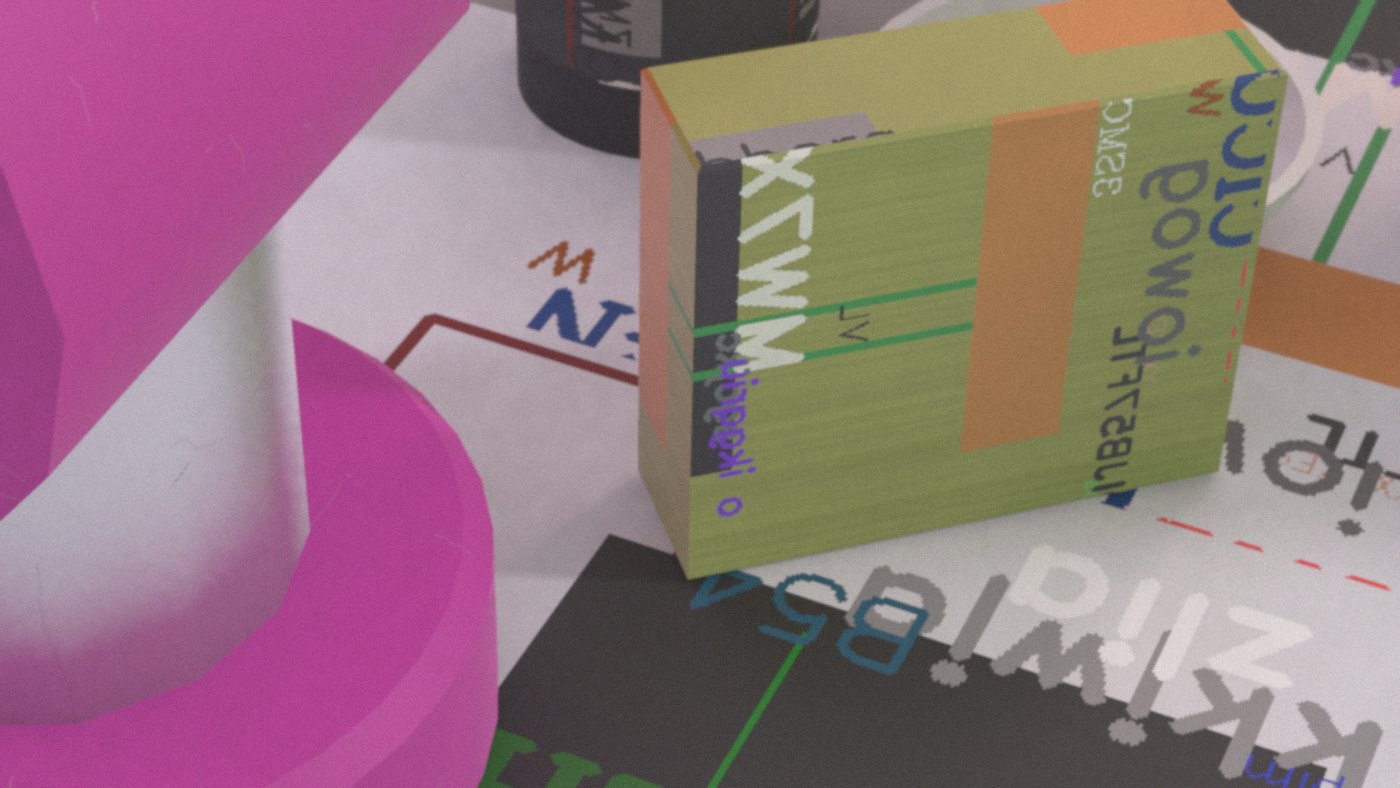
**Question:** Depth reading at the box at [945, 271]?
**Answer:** 41.8 cm

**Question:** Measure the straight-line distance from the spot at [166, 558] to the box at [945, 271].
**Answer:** 12.2 cm

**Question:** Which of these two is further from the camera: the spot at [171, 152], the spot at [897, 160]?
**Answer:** the spot at [897, 160]

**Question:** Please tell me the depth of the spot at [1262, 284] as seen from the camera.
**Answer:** 50.1 cm

